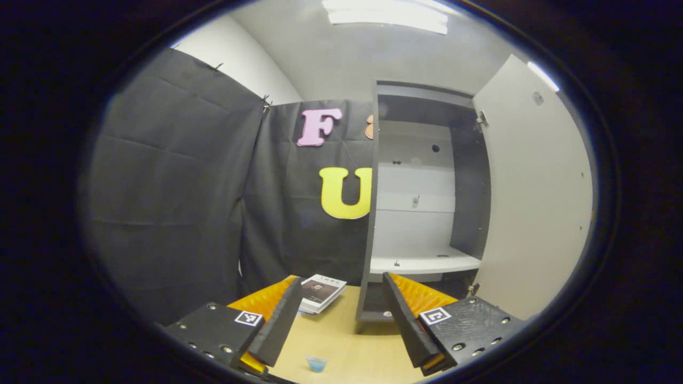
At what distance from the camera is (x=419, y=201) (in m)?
0.674

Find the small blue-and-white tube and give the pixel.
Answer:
(316,364)

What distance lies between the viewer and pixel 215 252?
0.716 m

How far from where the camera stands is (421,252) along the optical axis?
21.89 inches

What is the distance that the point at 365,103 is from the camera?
112.1cm

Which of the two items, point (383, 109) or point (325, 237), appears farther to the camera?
point (325, 237)

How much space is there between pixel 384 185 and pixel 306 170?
0.523 meters

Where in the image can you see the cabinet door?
(533, 202)

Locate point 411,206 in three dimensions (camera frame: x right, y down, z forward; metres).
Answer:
(0.292, 0.064, 0.676)

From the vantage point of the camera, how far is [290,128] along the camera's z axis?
3.624 ft

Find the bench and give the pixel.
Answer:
(347, 341)

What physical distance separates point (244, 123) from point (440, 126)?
1.281 meters

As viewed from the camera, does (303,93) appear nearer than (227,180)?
No

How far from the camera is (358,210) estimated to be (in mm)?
921

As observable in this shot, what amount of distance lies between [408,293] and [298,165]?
3.362ft

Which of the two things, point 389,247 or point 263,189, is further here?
point 263,189

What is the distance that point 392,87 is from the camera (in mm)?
495

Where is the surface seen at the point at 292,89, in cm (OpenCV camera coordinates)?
(-75.2, -177.1, 206.6)

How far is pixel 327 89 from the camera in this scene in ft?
7.083

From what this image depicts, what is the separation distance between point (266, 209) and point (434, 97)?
3.579ft
